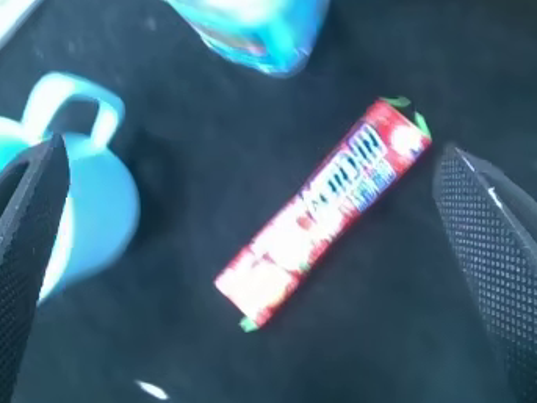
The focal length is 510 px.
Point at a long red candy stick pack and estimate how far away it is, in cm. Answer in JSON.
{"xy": [378, 152], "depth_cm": 24.3}
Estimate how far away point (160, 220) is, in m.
0.288
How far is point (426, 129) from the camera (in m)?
0.249
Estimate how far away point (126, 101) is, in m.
0.291
